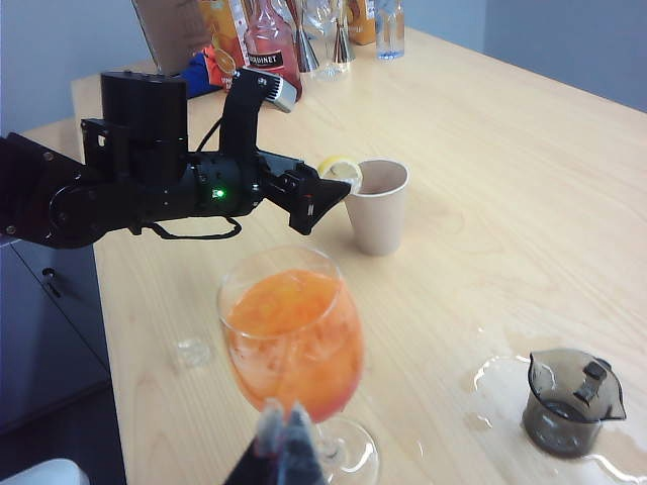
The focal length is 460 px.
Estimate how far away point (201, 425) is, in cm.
39.9
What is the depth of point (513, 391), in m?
0.383
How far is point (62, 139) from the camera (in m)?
1.139
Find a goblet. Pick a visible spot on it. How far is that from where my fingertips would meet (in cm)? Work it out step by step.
Where the fingertips would meet: pixel (286, 419), depth ≈ 9.6 cm
Goblet: pixel (292, 344), depth ≈ 22.0 cm
Ahead = object depth − fingertip depth = 22.0 − 9.6 = 12.4 cm
Right of the fingertips ≈ -0.9 cm
Down from the fingertips ≈ 1.2 cm
Distance = √(ahead² + right² + down²) = √(12.4² + (-0.9)² + 1.2²) = 12.5 cm
